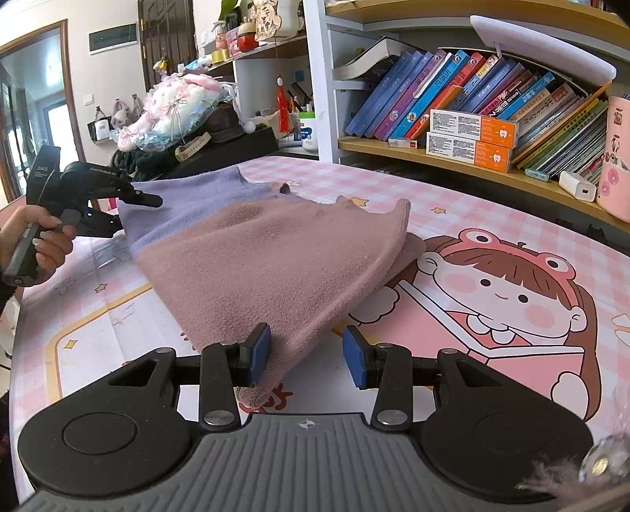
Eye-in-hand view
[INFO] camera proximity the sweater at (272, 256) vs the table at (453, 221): The sweater.
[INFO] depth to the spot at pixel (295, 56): 81 centimetres.
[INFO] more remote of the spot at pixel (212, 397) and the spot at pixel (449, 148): The spot at pixel (449, 148).
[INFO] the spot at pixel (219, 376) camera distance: 7 centimetres.
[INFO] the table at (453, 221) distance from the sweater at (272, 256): 23 centimetres.
